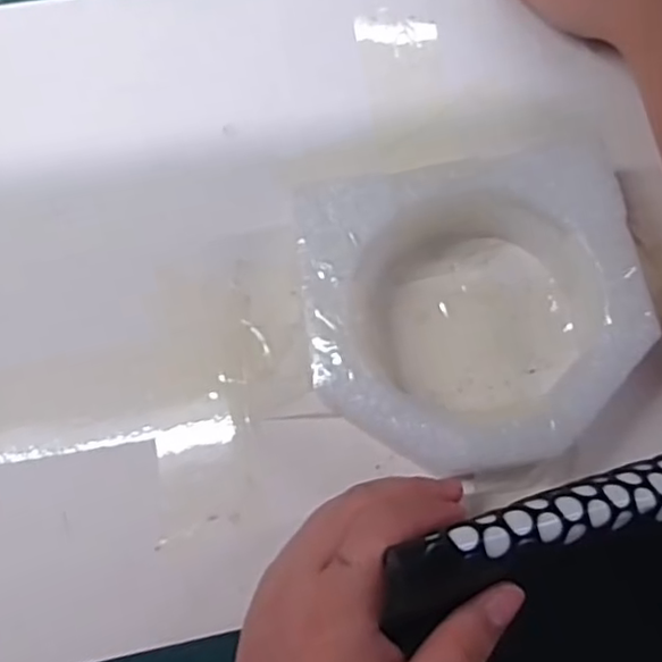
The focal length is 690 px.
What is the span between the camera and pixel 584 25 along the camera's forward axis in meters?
0.344

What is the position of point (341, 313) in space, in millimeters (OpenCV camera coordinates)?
(5, -8, 296)

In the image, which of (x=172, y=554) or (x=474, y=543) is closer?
(x=474, y=543)

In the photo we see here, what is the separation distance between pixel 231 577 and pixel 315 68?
0.263 metres

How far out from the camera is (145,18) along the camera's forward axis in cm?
40.0

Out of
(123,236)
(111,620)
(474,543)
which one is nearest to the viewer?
(474,543)

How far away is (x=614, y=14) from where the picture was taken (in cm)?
32.2

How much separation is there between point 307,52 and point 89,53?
12.2 cm

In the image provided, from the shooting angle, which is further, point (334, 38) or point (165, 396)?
point (334, 38)

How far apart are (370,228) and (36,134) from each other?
0.198 metres

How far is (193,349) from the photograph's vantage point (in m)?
0.335

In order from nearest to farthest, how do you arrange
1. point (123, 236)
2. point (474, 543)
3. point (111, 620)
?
point (474, 543) < point (111, 620) < point (123, 236)

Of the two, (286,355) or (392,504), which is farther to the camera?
(286,355)

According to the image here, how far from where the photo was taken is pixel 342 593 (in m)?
0.235

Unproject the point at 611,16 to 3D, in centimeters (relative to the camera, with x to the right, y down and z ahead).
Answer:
(14.0, -15.7, 32.5)

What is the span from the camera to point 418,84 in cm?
36.6

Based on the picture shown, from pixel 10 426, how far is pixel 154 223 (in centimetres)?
11.4

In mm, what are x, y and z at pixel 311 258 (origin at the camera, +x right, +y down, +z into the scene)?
(-8, -32, 303)

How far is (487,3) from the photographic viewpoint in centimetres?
37.8

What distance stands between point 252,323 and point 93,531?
0.112 m

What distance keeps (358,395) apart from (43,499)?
0.488ft

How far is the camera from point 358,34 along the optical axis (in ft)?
1.258

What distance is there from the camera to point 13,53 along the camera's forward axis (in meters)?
0.391
